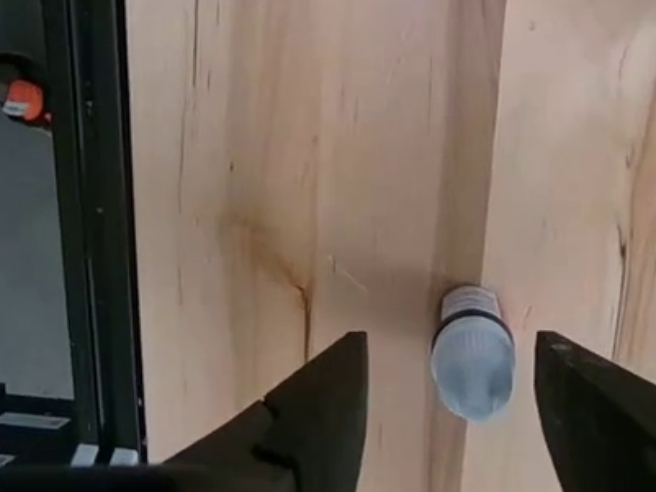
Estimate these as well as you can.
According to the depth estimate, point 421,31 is 134 mm from the camera.
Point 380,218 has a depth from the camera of 145 mm.
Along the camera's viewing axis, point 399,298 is 146 mm out.
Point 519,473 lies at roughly 144 mm from the camera.
